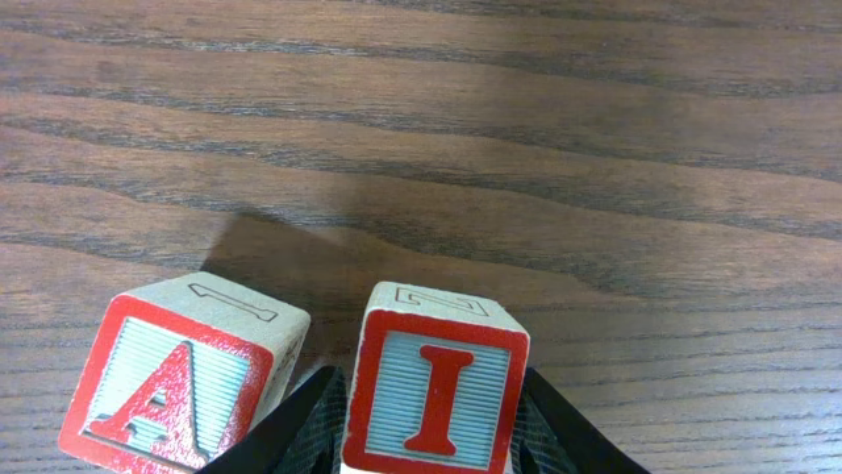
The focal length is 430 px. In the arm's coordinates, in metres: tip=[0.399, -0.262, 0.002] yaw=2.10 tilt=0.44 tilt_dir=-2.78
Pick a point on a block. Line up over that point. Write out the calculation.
Block: pixel (442, 353)
Where the gripper would land: (419, 389)
Error right in the picture ≈ 0.002 m
Error up in the picture ≈ 0.014 m
Picture right, in the arm's axes = (cos(yaw), sin(yaw)) = (cos(2.10), sin(2.10)) = (-0.505, 0.863)
Picture up, in the arm's axes = (-sin(yaw), cos(yaw)) = (-0.863, -0.505)
Move = error right × picture right + error up × picture up = 0.002 × (-0.505, 0.863) + 0.014 × (-0.863, -0.505) = (-0.013, -0.005) m
Goal = tip + move = (0.399, -0.262) + (-0.013, -0.005) = (0.386, -0.267) m
Distance to move = √((-0.013)² + (-0.005)²) = 0.014 m
Lined up before the move (within 0.02 m)? 0.014 < 0.02, so yes
